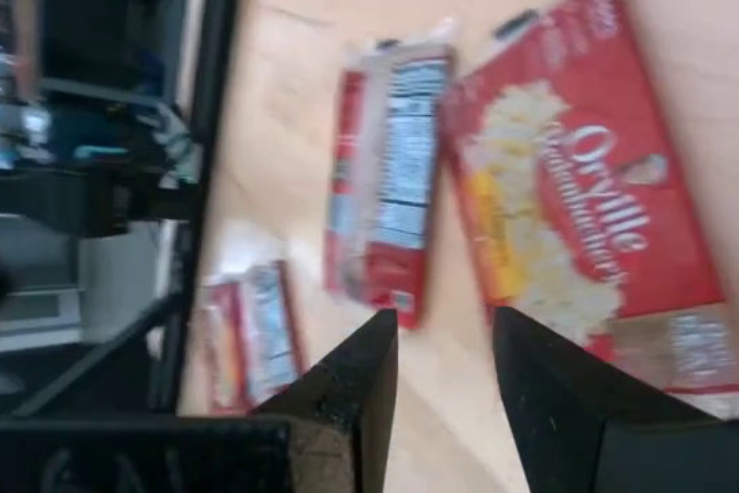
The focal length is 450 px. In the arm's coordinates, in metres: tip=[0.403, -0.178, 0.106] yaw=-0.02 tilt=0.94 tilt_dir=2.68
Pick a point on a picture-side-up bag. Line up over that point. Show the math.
Picture-side-up bag: at (578, 234)
Where the gripper would land: (615, 300)
Offset right in the picture ≈ -0.014 m
Offset up in the picture ≈ 0.025 m
Picture right, in the arm's axes = (cos(yaw), sin(yaw)) = (cos(-0.02), sin(-0.02)) = (1.000, -0.020)
Picture up, in the arm's axes = (-sin(yaw), cos(yaw)) = (0.020, 1.000)
Move = offset right × picture right + offset up × picture up = -0.014 × (1.000, -0.020) + 0.025 × (0.020, 1.000) = (-0.013, 0.025) m
Goal = tip + move = (0.403, -0.178) + (-0.013, 0.025) = (0.390, -0.153) m
Length of the move = √((-0.013)² + 0.025²) = 0.028 m
Lined up to begin with (within 0.02 m)? 0.028 ≥ 0.02, so no
